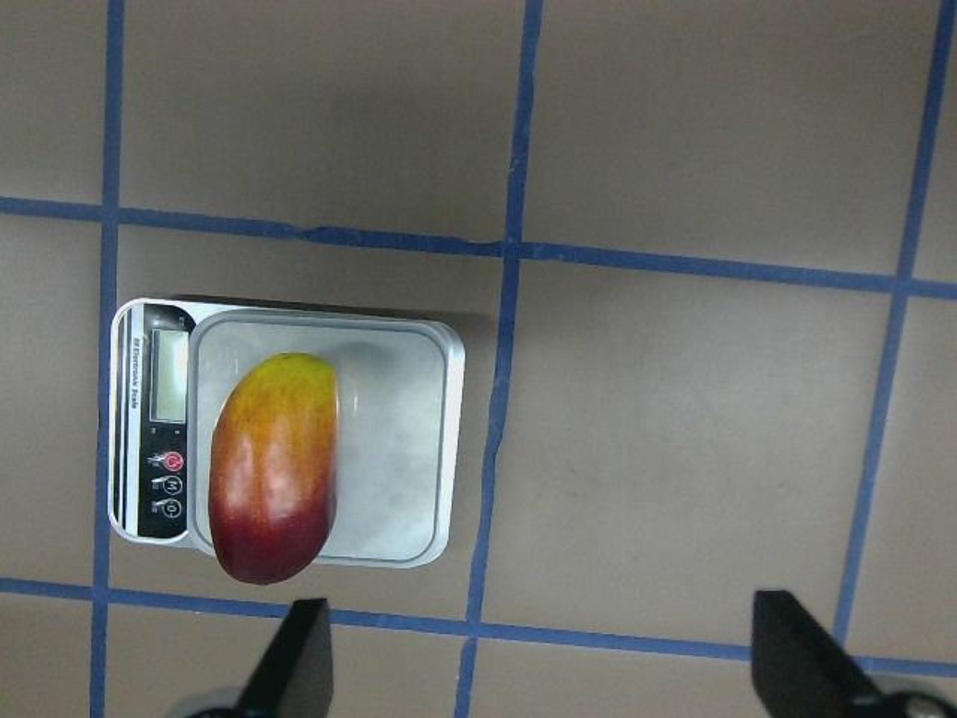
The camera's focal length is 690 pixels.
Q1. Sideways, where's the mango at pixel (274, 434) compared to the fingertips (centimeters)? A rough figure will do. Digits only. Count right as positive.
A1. -11

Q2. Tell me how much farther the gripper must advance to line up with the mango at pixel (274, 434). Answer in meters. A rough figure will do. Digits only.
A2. 0.17

